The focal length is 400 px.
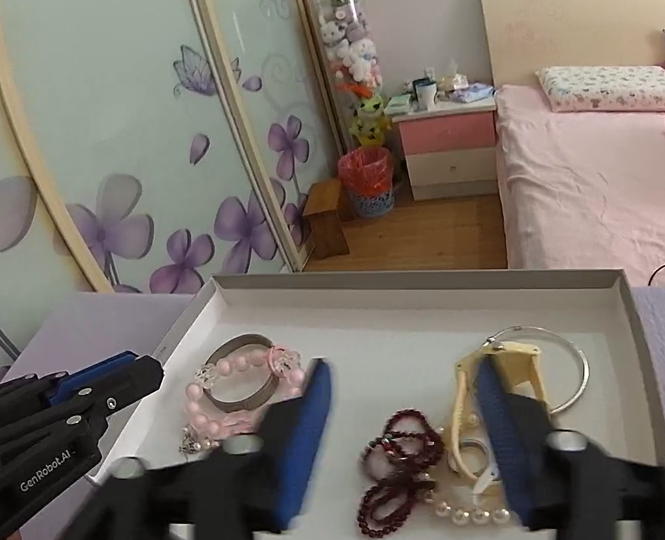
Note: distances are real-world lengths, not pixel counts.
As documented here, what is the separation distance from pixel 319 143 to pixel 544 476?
2038mm

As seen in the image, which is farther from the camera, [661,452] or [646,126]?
[646,126]

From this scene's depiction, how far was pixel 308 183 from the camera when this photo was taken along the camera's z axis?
185.4 centimetres

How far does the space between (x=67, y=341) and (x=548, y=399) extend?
0.509 meters

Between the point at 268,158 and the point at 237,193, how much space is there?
0.770ft

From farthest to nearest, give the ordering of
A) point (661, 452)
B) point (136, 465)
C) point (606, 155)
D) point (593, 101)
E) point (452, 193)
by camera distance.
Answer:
point (452, 193) → point (593, 101) → point (606, 155) → point (661, 452) → point (136, 465)

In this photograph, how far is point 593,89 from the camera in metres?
1.193

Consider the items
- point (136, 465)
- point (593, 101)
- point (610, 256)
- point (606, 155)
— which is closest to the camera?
point (136, 465)

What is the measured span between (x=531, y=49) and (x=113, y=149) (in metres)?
1.774

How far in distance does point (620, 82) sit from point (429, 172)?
3.252 ft

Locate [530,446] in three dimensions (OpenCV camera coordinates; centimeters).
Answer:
(3.9, 3.7, 6.9)

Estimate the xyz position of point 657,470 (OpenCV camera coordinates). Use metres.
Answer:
(0.066, 0.044, 0.055)

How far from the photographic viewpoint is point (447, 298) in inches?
10.46

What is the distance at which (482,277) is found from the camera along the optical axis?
0.252 metres

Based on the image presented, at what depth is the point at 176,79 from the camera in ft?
3.589

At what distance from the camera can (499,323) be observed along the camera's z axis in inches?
9.57

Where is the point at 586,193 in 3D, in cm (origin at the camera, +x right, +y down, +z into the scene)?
(63.0, -19.7, 84.2)

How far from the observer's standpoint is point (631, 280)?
58.2 centimetres

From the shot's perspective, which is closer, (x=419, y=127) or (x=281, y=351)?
(x=281, y=351)

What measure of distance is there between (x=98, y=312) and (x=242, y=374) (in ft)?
0.961

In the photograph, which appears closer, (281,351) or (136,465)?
(136,465)

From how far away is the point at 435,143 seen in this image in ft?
5.620

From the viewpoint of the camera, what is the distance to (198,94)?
3.900ft
